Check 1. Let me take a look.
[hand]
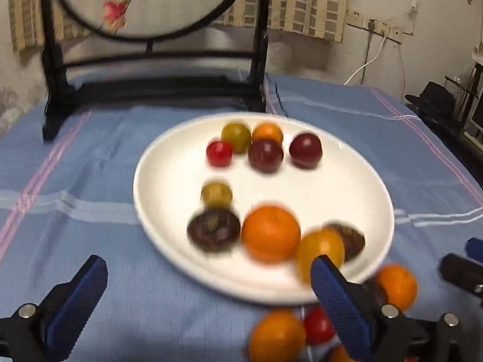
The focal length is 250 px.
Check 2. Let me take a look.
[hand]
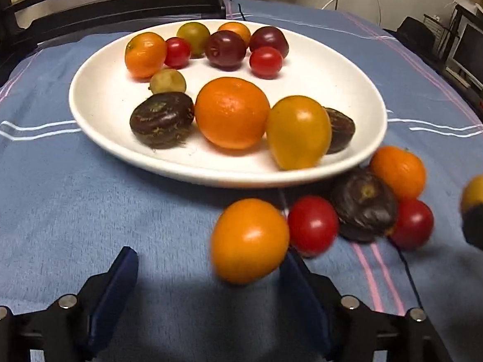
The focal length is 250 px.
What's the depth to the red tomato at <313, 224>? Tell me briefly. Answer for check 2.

Looks like 11.0 cm.

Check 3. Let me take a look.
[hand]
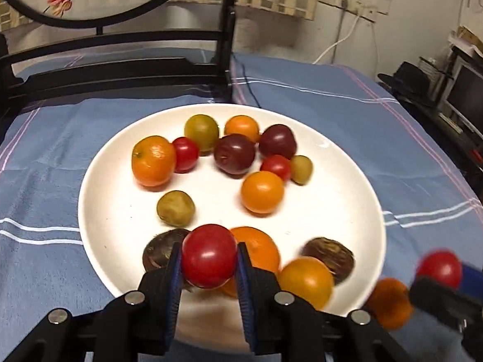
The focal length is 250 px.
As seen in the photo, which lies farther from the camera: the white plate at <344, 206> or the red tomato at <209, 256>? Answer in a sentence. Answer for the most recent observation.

The white plate, it's more distant.

